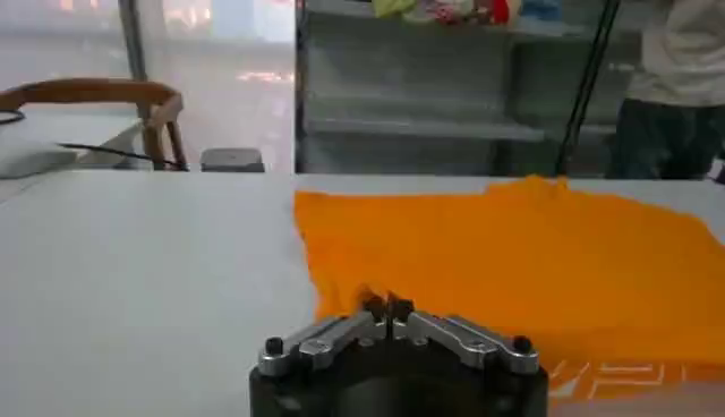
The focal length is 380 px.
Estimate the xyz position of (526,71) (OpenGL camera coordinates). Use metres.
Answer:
(0.694, 0.603, -1.587)

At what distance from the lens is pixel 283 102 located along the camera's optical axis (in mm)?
1725

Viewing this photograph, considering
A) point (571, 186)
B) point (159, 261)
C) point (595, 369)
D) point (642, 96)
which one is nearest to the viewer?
point (595, 369)

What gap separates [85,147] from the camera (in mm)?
627

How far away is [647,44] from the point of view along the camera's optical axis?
120.1 centimetres

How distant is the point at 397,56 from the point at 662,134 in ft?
3.26

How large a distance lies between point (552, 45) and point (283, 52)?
3.742 feet

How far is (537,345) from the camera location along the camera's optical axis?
0.955 feet

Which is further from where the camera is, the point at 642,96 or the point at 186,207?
the point at 642,96

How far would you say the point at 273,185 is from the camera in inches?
21.86

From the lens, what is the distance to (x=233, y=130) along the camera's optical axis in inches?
69.81

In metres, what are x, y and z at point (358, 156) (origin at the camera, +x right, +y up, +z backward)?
(-0.024, 0.252, -1.683)

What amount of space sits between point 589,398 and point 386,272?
0.619 ft

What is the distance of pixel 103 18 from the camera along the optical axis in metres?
1.54

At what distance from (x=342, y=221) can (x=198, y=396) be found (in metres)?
0.26

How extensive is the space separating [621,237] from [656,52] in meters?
1.07

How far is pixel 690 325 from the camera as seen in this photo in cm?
33.0

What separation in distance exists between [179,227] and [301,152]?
80.3 centimetres

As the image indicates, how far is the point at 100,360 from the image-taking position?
0.25 meters

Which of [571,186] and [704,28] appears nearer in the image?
[571,186]

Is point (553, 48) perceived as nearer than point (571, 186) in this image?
No

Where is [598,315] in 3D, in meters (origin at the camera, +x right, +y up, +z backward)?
(0.211, -0.092, -0.332)

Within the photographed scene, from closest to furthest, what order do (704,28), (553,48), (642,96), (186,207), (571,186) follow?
(186,207) < (571,186) < (704,28) < (642,96) < (553,48)
